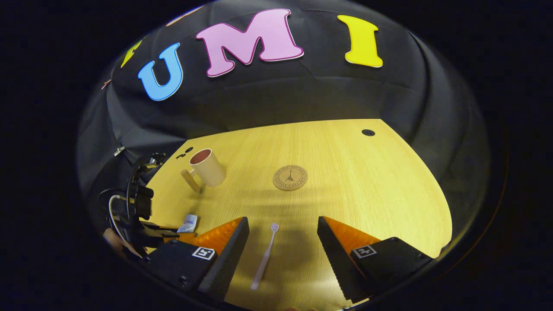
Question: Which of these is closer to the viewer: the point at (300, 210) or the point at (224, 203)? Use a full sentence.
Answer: Out of the point at (300, 210) and the point at (224, 203), closest to the camera is the point at (300, 210).

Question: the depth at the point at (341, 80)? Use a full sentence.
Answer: In this image, the depth of the point at (341, 80) is roughly 0.403 meters.

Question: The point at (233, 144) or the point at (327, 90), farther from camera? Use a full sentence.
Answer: Of the point at (233, 144) and the point at (327, 90), the more distant from the viewpoint is the point at (233, 144).

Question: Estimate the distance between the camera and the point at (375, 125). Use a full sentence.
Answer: The depth of the point at (375, 125) is 0.475 meters.

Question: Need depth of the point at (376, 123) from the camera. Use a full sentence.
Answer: The camera is separated from the point at (376, 123) by 0.486 meters.

